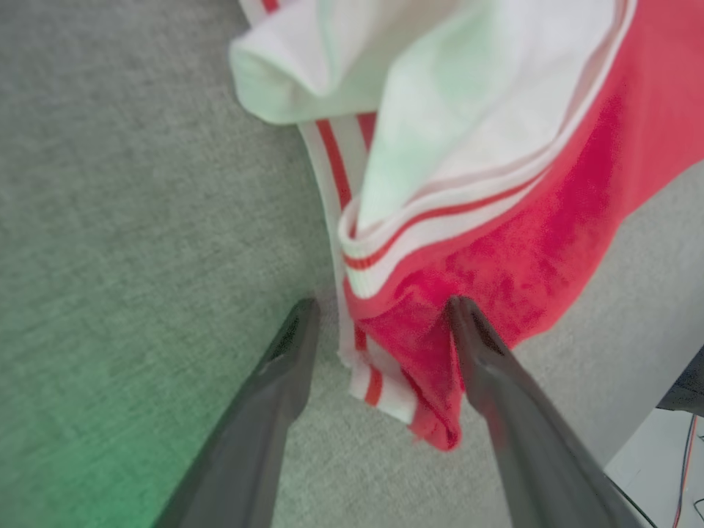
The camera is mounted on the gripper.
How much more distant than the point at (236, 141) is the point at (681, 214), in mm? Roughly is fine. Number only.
87
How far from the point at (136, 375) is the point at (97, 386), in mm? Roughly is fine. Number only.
9
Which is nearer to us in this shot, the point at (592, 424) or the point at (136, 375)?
point at (136, 375)
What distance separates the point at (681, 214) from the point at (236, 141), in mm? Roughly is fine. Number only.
245
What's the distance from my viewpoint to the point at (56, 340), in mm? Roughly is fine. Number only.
96
